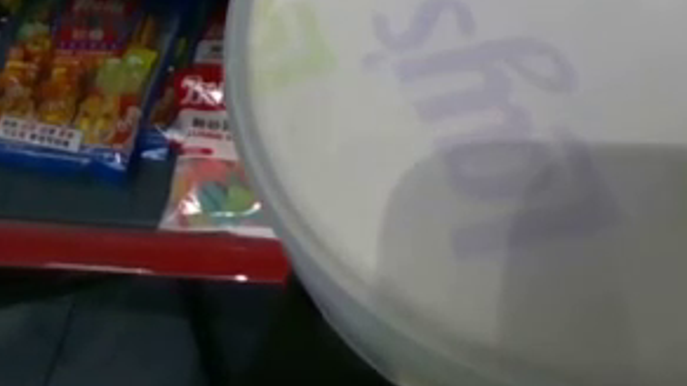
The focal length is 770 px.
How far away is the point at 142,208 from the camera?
0.713 meters

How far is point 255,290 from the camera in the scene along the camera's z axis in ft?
3.529

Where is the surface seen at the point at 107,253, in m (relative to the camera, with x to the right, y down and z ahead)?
(-0.196, 0.049, 0.720)

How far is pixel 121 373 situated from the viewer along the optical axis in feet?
3.443

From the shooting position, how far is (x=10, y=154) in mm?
723

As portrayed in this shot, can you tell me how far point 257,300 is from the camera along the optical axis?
3.515ft

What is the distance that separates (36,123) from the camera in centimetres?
72.6

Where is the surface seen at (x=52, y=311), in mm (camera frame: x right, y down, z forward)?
(-356, 146, 1079)

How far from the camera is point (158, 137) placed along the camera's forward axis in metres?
0.735

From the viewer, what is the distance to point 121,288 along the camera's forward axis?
1.094 metres

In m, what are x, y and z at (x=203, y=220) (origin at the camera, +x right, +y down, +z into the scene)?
(-0.115, 0.022, 0.701)

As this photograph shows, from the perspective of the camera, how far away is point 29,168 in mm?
733
